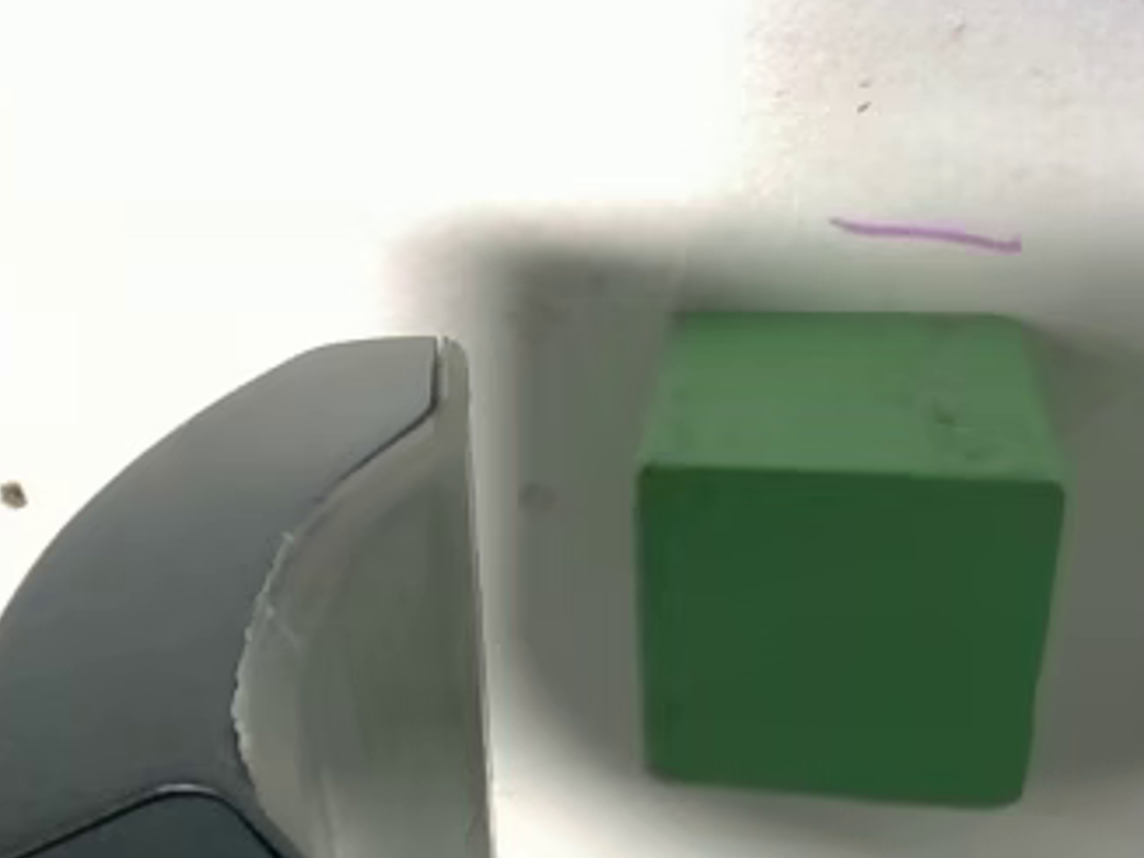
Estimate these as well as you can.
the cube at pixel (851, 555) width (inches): 1.6
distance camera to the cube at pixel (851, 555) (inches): 5.4
